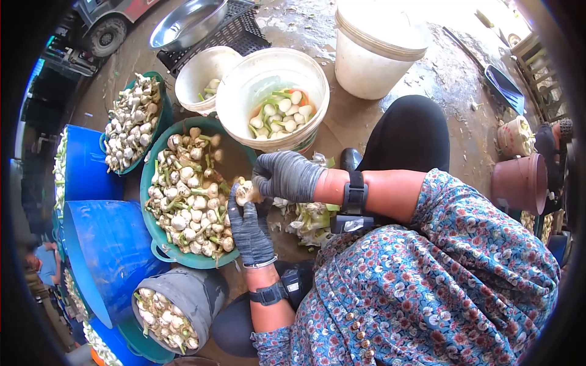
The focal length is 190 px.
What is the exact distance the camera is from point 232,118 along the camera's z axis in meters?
0.542

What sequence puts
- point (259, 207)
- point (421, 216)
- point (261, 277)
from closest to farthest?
point (421, 216) < point (261, 277) < point (259, 207)

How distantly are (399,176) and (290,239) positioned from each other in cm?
53.5

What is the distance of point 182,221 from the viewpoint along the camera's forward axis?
1.814ft

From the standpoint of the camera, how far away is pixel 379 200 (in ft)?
0.860

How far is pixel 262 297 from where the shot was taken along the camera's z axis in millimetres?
295

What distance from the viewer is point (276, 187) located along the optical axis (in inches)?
11.52

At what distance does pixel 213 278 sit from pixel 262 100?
2.381ft

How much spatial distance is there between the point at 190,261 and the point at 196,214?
0.589 feet

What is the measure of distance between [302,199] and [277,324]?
245 mm

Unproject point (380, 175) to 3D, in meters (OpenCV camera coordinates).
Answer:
(0.134, -0.018, 0.271)

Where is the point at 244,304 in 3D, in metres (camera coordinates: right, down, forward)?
(-0.120, 0.281, 0.373)

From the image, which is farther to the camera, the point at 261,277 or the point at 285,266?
the point at 285,266

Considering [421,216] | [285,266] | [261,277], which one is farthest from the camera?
[285,266]

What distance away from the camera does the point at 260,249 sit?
31.0cm

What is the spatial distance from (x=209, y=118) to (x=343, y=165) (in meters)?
0.508

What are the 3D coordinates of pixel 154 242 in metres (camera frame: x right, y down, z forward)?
(-0.547, 0.218, 0.562)

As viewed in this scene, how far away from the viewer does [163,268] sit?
67.5 cm

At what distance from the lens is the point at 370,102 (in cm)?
65.5

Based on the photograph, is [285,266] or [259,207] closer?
[259,207]

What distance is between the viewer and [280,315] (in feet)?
0.957

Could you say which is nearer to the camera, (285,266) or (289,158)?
(289,158)

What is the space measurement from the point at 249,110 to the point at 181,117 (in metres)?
0.438
